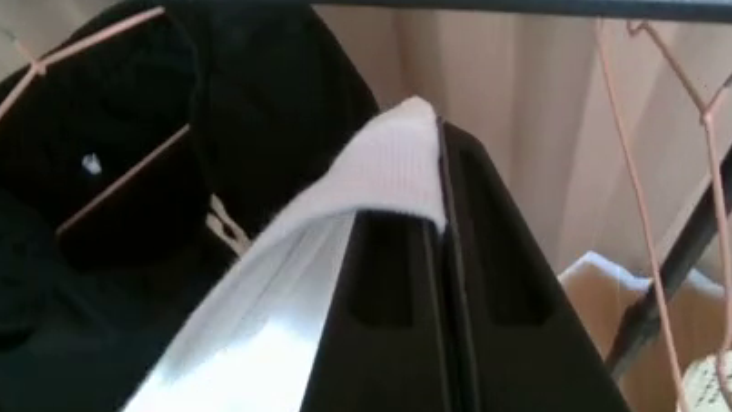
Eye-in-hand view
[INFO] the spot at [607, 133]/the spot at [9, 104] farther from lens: the spot at [607, 133]
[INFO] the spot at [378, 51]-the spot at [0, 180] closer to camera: the spot at [0, 180]
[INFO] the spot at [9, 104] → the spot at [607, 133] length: 80.5 cm
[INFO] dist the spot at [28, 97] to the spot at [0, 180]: 7.3 cm
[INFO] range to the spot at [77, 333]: 54.4 cm
